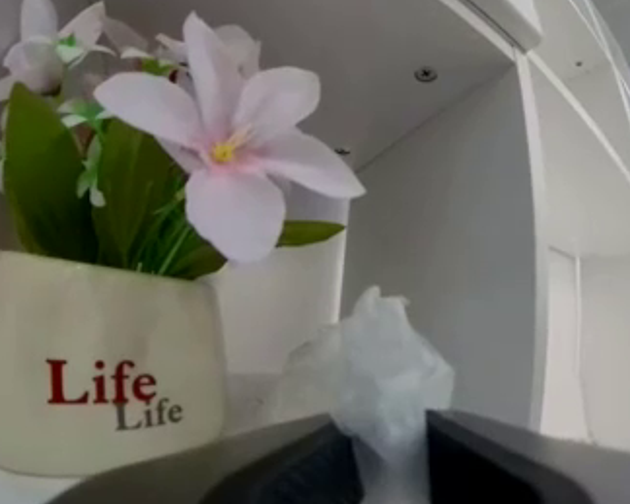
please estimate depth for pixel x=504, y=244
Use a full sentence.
The depth of pixel x=504, y=244 is 5.2 inches.

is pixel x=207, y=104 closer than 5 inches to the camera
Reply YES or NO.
YES

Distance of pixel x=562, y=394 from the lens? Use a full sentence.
The scene depth at pixel x=562, y=394 is 18.9 inches.

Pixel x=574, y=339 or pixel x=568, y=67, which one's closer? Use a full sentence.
In this photo, of pixel x=568, y=67 and pixel x=574, y=339, the one closer to the camera is pixel x=568, y=67.

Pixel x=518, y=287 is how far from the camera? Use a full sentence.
From where the picture was taken, pixel x=518, y=287 is about 4.8 inches away.

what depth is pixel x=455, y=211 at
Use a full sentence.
From the viewpoint of this photo, pixel x=455, y=211 is 6.8 inches away.

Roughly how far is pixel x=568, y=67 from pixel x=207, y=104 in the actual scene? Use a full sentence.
The segment joining pixel x=568, y=67 and pixel x=207, y=104 has a length of 26.9 inches.

